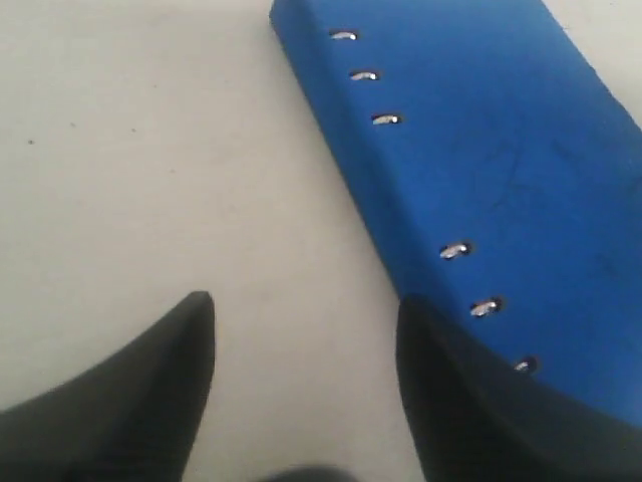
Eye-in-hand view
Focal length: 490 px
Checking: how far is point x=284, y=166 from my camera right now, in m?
0.174 metres.
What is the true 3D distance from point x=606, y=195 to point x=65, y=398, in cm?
16.9 centimetres.
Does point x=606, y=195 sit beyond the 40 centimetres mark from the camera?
No.
